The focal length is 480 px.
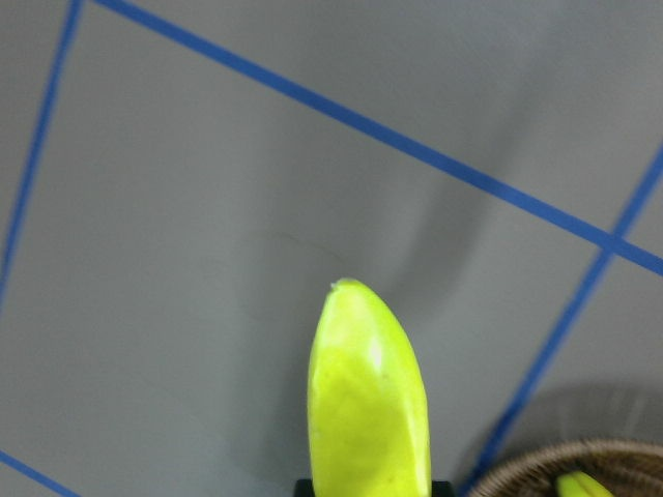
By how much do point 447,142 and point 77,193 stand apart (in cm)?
28.2

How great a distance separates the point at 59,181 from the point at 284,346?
8.58 inches

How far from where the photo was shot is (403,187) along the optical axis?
1.081 feet

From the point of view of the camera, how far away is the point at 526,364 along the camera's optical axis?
13.30 inches

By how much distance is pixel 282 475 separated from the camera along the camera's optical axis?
388mm

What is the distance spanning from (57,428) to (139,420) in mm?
82

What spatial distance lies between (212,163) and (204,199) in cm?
2.8

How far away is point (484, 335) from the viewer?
1.113 feet

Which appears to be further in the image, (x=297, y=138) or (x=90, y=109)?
(x=90, y=109)

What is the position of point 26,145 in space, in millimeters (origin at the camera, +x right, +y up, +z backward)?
(-239, 79, -372)

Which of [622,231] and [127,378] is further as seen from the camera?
[127,378]

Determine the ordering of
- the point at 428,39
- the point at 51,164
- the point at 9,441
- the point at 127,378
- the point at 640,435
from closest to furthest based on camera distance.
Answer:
the point at 428,39
the point at 640,435
the point at 51,164
the point at 127,378
the point at 9,441

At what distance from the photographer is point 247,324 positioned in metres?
0.37

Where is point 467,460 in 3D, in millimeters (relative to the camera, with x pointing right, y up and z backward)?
(102, -160, -358)

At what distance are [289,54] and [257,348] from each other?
0.711ft

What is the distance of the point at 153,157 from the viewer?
0.36 m

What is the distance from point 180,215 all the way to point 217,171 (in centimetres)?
4.5

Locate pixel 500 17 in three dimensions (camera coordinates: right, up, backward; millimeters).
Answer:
(106, 145, -300)

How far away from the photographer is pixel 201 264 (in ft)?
1.20

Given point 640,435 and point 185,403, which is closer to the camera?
point 640,435

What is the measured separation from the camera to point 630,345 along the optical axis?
0.32 meters

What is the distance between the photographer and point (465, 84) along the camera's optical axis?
0.31 m

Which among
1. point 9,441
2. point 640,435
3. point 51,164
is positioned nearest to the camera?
point 640,435
